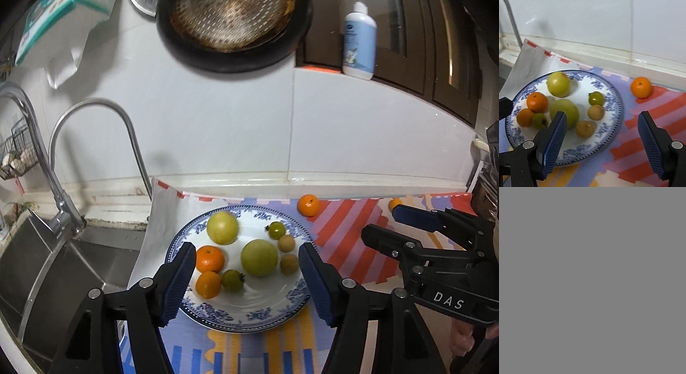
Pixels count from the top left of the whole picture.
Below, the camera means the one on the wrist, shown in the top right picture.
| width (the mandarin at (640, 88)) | 4.3cm |
